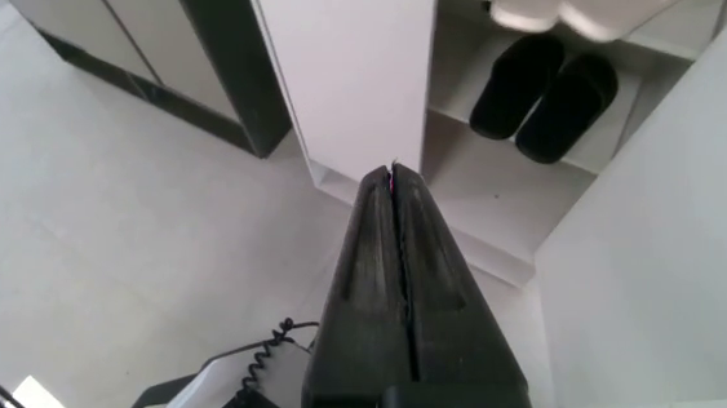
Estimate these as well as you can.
[request] Please report the distance between the lens and the surface at (212, 94). In cm, please. Round it.
[reply] The depth is 102cm.
[request] What is the distance between the camera and the surface at (284, 3)? In cm, please. Round it.
[reply] 62cm from the camera.
[request] The surface at (202, 180) is how far from the camera? In cm, please. Round it.
[reply] That's 123cm.
[request] Could you check if the surface at (156, 107) is closer to the camera than 70cm?
[reply] No.
[request] Between the surface at (27, 226) and the surface at (156, 107), what's the distance? In cm, please. Round it.
[reply] Roughly 51cm in a straight line.
[request] Find the depth of the surface at (27, 226). In cm, please. Round it.
[reply] It's roughly 122cm from the lens.
[request] The surface at (495, 155) — depth? In cm, please. Round it.
[reply] That's 99cm.
